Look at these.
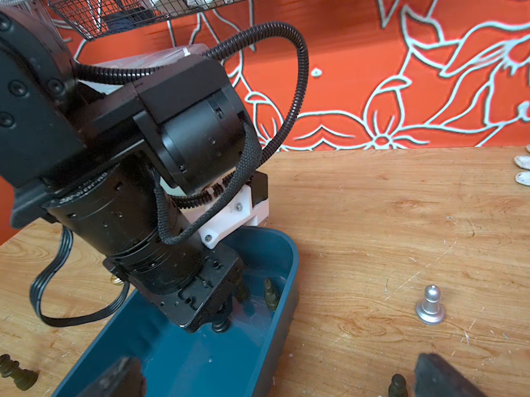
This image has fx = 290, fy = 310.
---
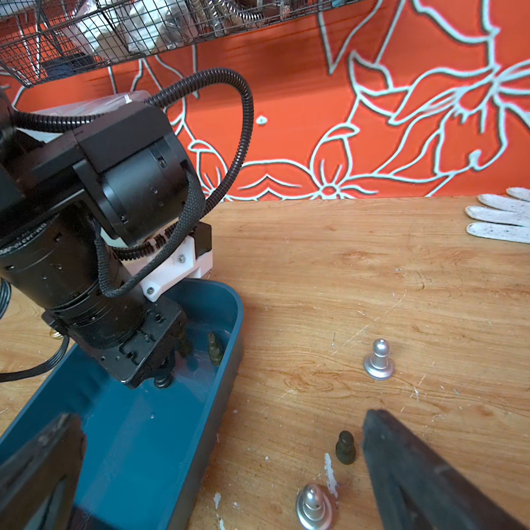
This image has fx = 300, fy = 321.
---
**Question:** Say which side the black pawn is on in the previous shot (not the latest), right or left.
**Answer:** right

